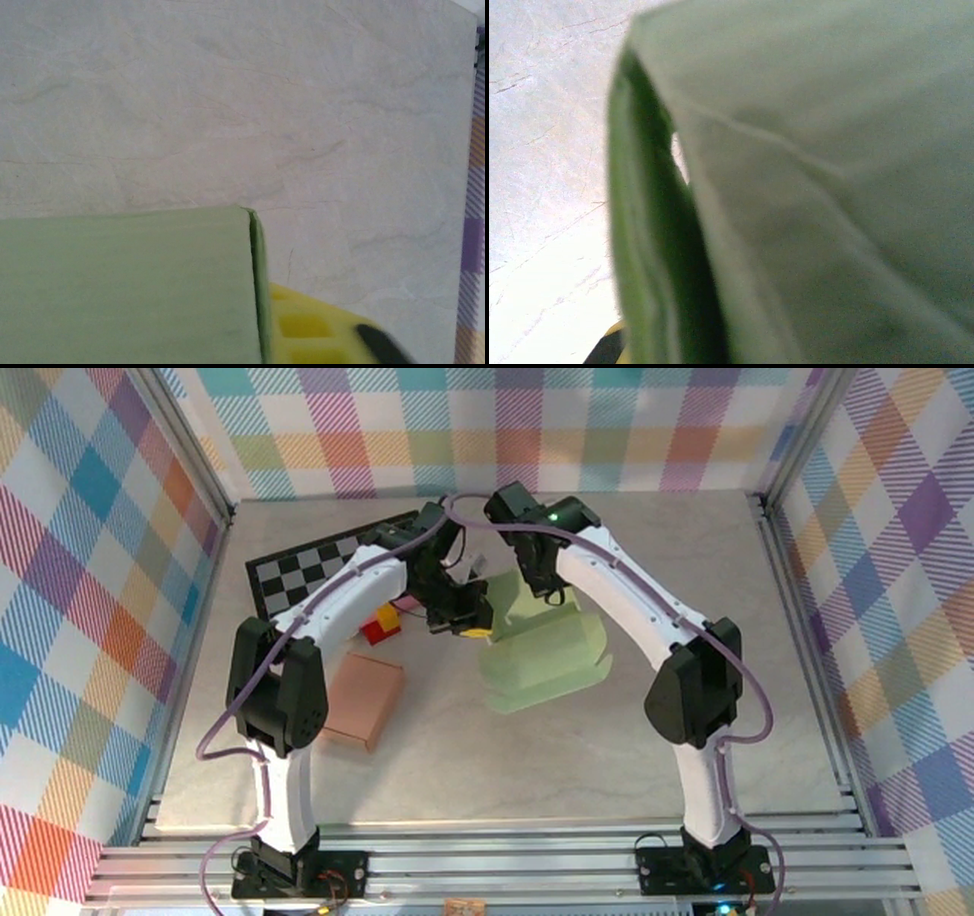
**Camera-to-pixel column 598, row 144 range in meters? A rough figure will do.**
~0.18 m

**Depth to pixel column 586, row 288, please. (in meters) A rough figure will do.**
~0.20 m

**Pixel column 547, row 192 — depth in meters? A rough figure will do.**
~0.17 m

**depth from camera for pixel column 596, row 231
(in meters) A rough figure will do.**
~0.19 m

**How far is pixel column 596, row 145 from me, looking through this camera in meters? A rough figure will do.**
~0.18 m

